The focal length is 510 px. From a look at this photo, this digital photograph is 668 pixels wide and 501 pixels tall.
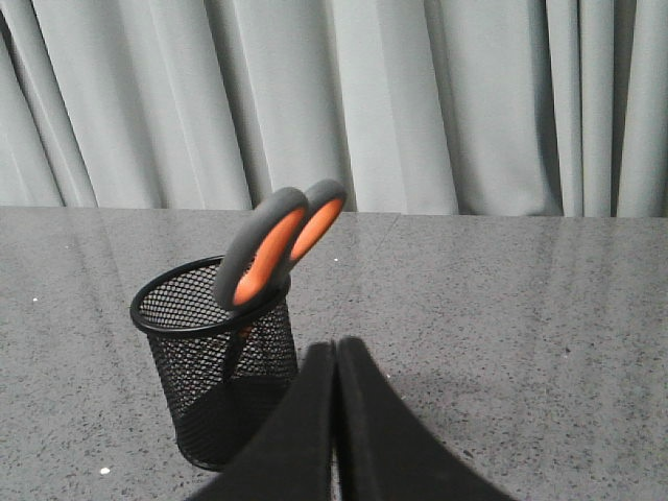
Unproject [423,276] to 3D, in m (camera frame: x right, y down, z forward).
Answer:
(0.080, 0.034, 0.479)

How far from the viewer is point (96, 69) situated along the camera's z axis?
2.293ft

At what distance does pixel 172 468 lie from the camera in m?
0.30

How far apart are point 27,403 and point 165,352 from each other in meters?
0.18

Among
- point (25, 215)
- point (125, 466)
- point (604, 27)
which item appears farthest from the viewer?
point (25, 215)

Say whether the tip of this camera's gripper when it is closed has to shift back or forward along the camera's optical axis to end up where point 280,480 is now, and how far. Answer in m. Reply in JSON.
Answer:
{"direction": "back", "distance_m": 0.053}

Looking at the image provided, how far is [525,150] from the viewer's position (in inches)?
23.74

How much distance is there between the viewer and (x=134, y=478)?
294 mm

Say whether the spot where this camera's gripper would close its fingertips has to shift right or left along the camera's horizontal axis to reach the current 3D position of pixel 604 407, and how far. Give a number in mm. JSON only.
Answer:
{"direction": "right", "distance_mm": 156}

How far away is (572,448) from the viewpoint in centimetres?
28.0

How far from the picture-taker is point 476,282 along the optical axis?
1.500ft

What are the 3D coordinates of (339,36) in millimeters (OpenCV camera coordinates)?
(2, -233, 589)

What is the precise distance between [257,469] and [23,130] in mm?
886

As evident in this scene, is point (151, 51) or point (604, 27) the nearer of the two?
point (604, 27)

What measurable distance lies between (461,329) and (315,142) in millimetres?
351

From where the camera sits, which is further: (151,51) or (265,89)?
(151,51)

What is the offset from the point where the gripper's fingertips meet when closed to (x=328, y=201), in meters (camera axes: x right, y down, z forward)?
(-0.005, -0.048, 0.104)

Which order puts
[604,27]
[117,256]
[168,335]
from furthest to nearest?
[117,256] → [604,27] → [168,335]

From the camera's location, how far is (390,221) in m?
0.61

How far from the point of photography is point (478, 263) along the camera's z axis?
48.8cm

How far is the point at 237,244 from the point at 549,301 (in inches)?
11.81

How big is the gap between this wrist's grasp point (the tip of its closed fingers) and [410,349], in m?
0.27

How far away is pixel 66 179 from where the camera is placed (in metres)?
0.81

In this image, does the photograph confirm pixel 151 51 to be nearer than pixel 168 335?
No

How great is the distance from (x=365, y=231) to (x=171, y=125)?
334 mm

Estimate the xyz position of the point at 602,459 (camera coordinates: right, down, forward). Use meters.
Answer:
(0.139, 0.116, 0.271)

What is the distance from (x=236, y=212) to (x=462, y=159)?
307mm
